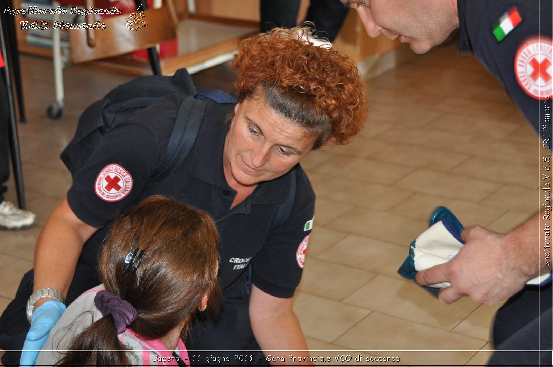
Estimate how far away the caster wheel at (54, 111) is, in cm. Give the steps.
Opposite edges: (54, 101), (54, 119)
Real span ≈ 7.1 cm
Span in the image = 119 - 101 = 18 px
Focal length ≈ 1220 px
Depth = focal length * real span / span in the image = 1220 * 7.1 / 18 = 481.2 cm
